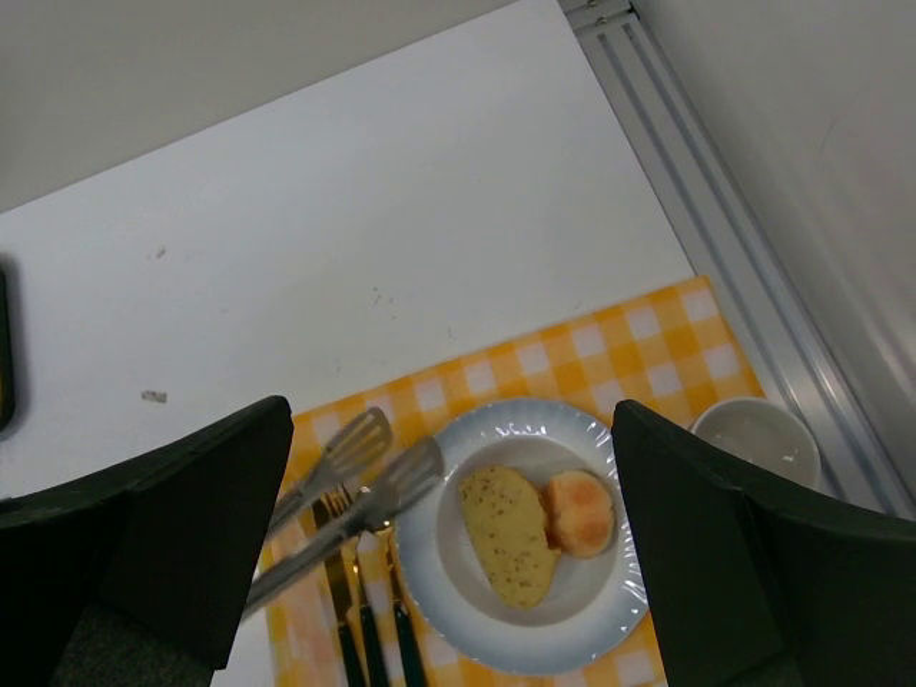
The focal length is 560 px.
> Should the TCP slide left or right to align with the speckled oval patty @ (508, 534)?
right
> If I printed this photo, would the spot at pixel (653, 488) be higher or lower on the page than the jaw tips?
lower
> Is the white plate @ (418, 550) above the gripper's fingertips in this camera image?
no
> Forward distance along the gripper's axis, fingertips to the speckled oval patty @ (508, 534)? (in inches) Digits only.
3
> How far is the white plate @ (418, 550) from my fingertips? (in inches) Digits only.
13
